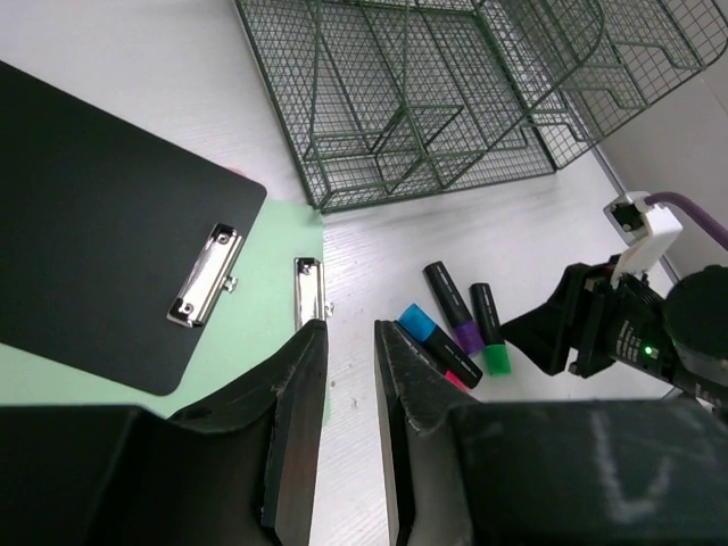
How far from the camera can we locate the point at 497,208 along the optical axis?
581mm

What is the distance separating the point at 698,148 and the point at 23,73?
0.837 metres

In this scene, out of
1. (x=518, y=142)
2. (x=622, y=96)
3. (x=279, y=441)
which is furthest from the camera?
(x=622, y=96)

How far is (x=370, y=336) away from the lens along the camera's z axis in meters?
0.439

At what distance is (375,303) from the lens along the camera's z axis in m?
0.454

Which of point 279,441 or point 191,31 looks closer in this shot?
point 279,441

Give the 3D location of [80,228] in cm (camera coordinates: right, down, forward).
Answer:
(-23.6, -4.2, 36.3)

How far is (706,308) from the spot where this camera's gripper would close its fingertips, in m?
0.238

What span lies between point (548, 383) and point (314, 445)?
18.01 inches

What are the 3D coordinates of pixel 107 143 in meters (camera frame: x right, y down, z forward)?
(-0.233, -0.122, 0.397)

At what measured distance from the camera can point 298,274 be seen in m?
0.427

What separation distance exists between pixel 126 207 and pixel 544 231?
1.639 ft

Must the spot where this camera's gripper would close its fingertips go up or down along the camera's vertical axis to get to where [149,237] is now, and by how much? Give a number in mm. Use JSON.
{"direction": "up", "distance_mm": 53}

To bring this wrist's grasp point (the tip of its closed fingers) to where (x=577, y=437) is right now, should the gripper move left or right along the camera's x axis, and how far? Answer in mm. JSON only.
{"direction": "right", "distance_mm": 21}

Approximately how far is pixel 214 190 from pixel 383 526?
340 mm

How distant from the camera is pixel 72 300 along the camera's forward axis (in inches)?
13.46

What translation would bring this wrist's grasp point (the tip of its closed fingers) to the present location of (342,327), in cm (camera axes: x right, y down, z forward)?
(-1.7, 3.0, 28.1)

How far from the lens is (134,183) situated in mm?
394

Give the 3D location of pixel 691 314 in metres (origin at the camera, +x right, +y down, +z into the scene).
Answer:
(0.197, 0.021, 0.268)

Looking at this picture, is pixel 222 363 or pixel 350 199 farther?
pixel 350 199

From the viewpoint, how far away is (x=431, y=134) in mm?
575

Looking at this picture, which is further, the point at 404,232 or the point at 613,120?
the point at 613,120

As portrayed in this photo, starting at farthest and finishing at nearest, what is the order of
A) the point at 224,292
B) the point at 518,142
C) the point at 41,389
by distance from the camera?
the point at 518,142, the point at 224,292, the point at 41,389

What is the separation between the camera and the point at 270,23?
0.527 meters

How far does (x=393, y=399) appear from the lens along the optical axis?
8.2 centimetres

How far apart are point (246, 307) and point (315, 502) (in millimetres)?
174

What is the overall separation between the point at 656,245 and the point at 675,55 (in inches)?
18.00
